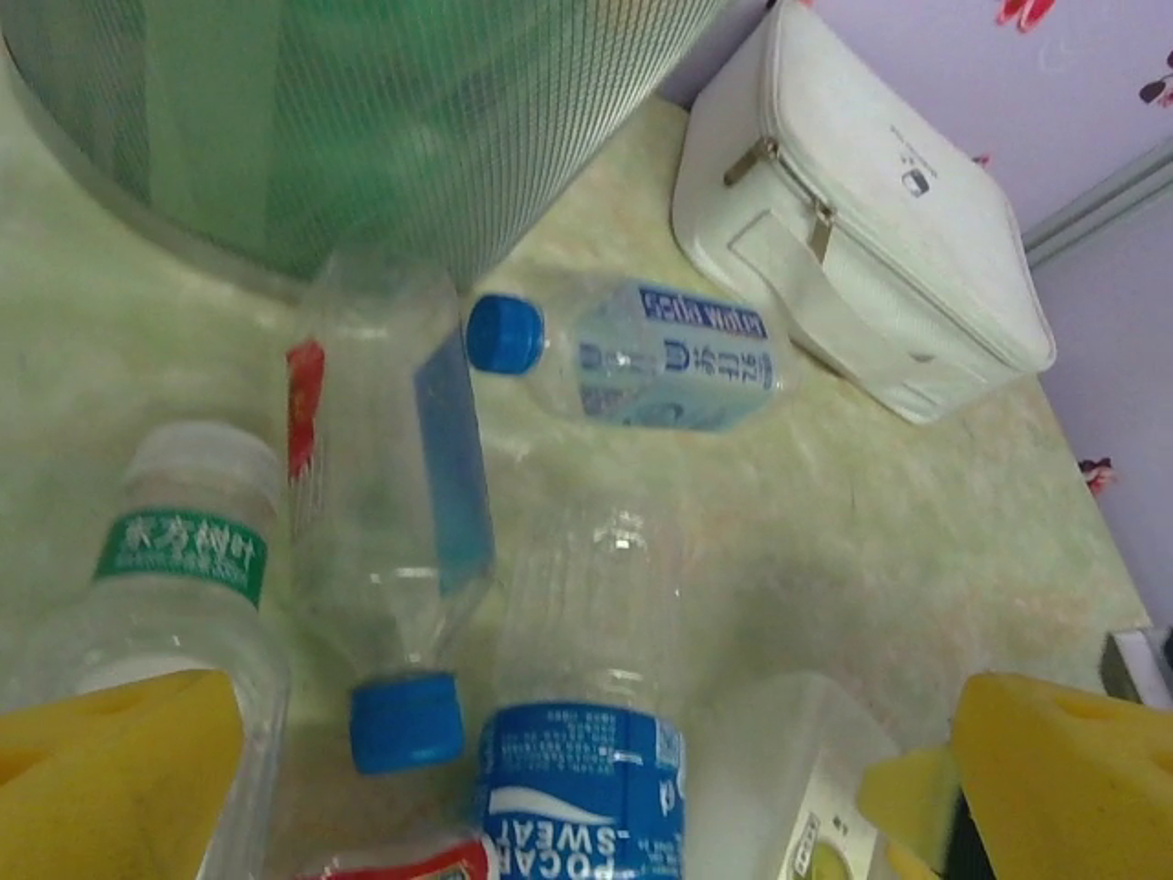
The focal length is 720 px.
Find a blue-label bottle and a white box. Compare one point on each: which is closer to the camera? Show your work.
Blue-label bottle: at (583, 734), depth ≈ 20.0 cm
White box: at (862, 237), depth ≈ 39.5 cm
Comparison: 20.0 < 39.5
Answer: blue-label bottle
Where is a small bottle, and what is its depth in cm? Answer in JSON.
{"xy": [640, 358], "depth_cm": 29.4}
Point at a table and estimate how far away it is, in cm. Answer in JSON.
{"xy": [917, 549], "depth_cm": 44.4}
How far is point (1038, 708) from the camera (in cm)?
7.8
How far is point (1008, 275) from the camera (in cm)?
48.6
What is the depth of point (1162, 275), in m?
0.687
